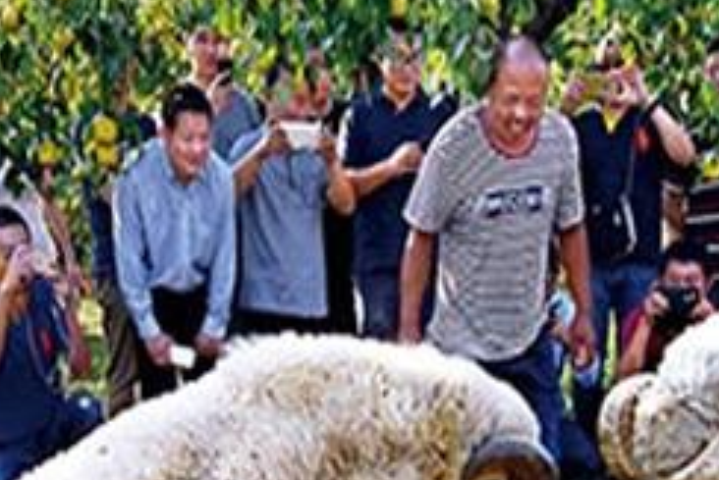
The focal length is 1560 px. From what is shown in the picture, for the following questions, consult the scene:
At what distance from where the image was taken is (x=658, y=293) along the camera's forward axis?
6.58 m

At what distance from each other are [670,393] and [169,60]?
2074 millimetres

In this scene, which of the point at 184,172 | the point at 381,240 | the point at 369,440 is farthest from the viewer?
the point at 381,240

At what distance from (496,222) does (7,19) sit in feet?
6.01

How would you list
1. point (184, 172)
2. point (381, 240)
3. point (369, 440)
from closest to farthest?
point (369, 440) → point (184, 172) → point (381, 240)

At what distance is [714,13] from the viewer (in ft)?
15.8

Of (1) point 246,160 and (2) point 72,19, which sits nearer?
(2) point 72,19

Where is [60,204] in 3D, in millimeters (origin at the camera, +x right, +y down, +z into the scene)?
(-1266, -151, 6605)

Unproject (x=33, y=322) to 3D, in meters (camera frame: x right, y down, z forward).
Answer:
(-1.26, 0.32, 6.05)

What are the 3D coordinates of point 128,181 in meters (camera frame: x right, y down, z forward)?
(-0.81, -0.21, 5.43)

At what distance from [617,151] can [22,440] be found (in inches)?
108

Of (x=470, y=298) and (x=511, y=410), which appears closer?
(x=511, y=410)

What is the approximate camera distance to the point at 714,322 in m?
4.54

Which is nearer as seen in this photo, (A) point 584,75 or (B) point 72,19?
(B) point 72,19

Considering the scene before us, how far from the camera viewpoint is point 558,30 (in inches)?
254

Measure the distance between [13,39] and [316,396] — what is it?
1384 millimetres

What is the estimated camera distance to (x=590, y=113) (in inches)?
259

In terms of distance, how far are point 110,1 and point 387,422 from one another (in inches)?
57.3

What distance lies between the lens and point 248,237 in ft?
20.1

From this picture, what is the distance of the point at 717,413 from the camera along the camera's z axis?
170 inches

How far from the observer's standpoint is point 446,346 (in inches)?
220

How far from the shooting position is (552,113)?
545 centimetres

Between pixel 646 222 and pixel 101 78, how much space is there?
322cm
